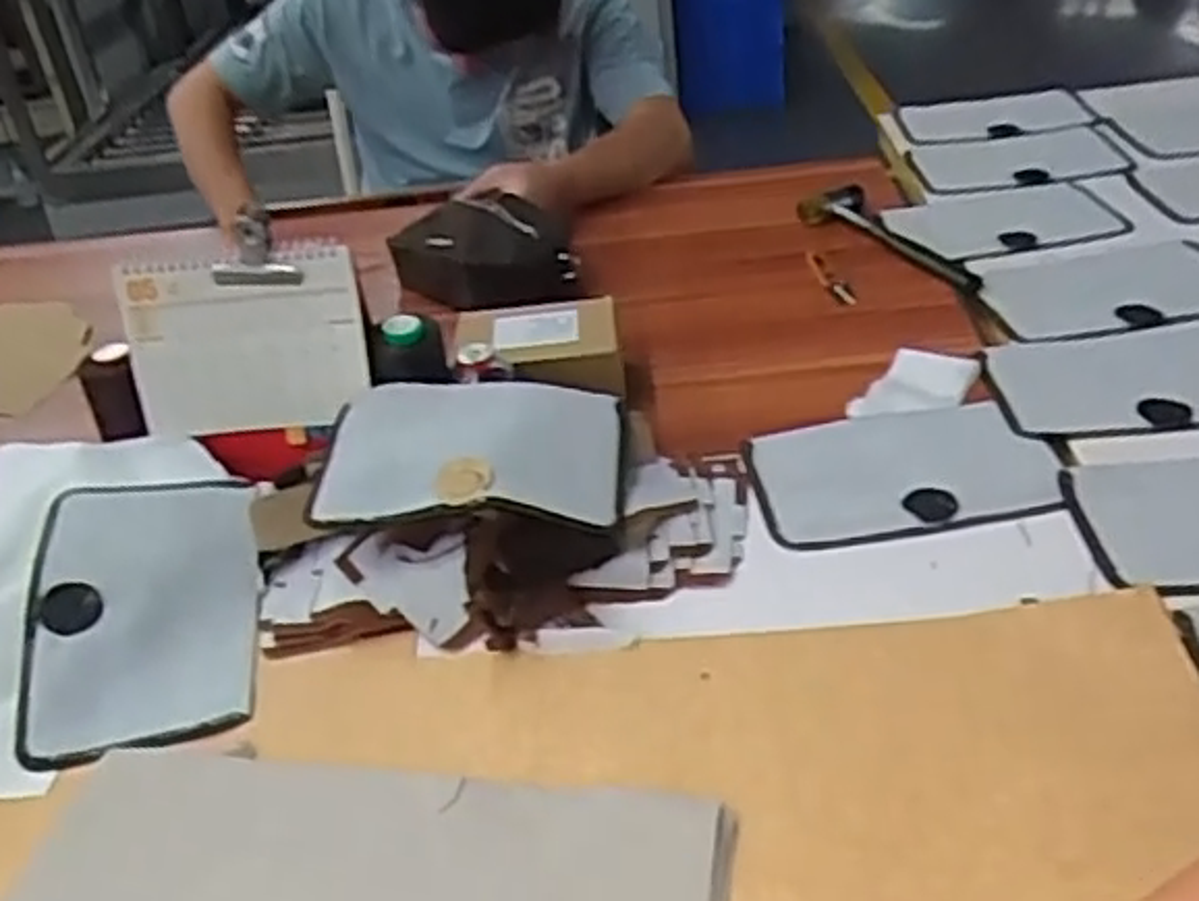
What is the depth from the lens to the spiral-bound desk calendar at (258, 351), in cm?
86.4
